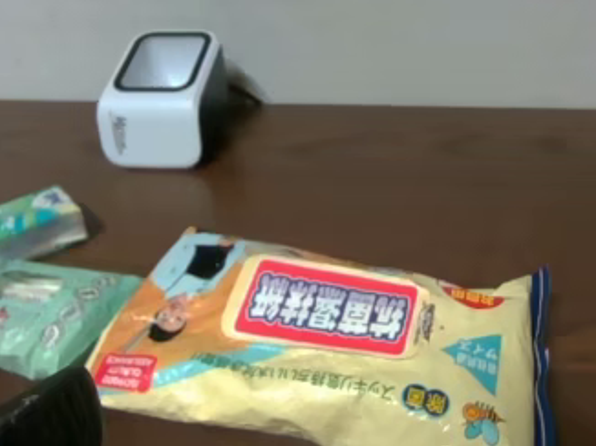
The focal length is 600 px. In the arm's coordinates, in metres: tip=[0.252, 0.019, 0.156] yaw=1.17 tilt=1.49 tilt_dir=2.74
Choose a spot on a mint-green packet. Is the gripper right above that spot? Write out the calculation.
Mint-green packet: pixel (19, 317)
Where the gripper would land: below the image
Gap right in the image ≈ -0.193 m
Gap up in the image ≈ 0.167 m
Image right, in the arm's axes = (cos(yaw), sin(yaw)) = (cos(1.17), sin(1.17)) = (0.390, 0.921)
Image up, in the arm's axes = (-sin(yaw), cos(yaw)) = (-0.921, 0.390)
Move = gap right × image right + gap up × image up = -0.193 × (0.390, 0.921) + 0.167 × (-0.921, 0.390) = (-0.229, -0.113) m
Target = tip + move = (0.252, 0.019) + (-0.229, -0.113) = (0.023, -0.094) m
Length of the move = √((-0.229)² + (-0.113)²) = 0.255 m
Lined up (within 0.02 m)? 0.255 ≥ 0.02, so no
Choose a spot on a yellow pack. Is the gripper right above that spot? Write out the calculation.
Yellow pack: pixel (381, 362)
Where the gripper would land: below the image
Gap right in the image ≈ -0.004 m
Gap up in the image ≈ 0.121 m
Image right, in the arm's axes = (cos(yaw), sin(yaw)) = (cos(1.17), sin(1.17)) = (0.390, 0.921)
Image up, in the arm's axes = (-sin(yaw), cos(yaw)) = (-0.921, 0.390)
Move = gap right × image right + gap up × image up = -0.004 × (0.390, 0.921) + 0.121 × (-0.921, 0.390) = (-0.113, 0.044) m
Target = tip + move = (0.252, 0.019) + (-0.113, 0.044) = (0.139, 0.063) m
Length of the move = √((-0.113)² + 0.044²) = 0.121 m
Lined up (within 0.02 m)? 0.121 ≥ 0.02, so no
